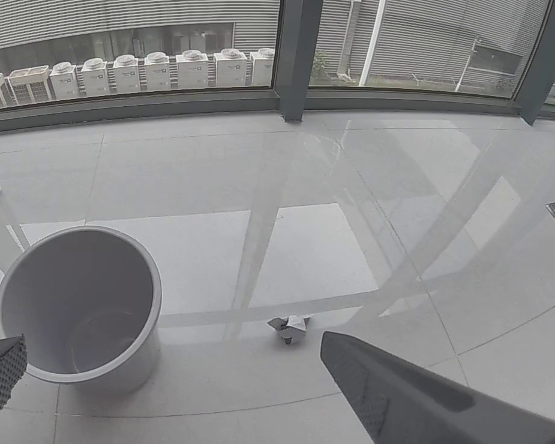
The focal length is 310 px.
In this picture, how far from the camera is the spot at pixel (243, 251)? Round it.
28 inches
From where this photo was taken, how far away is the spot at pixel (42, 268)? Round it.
15 inches
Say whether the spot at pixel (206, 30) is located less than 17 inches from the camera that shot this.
no
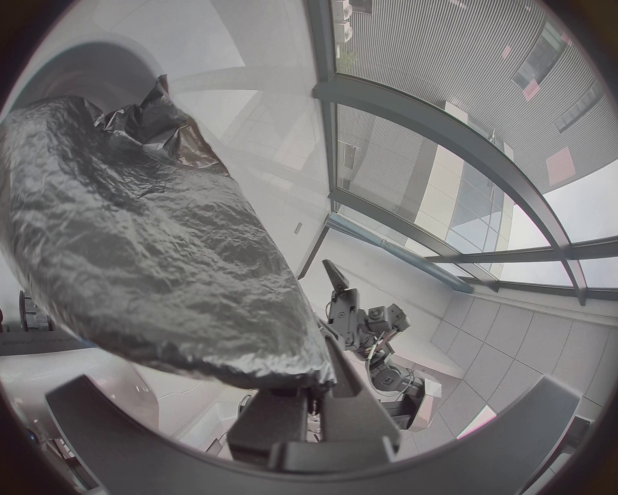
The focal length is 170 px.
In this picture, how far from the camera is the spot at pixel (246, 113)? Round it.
16 inches
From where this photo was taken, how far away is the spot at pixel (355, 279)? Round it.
112 inches
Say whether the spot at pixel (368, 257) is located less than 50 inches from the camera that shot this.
no
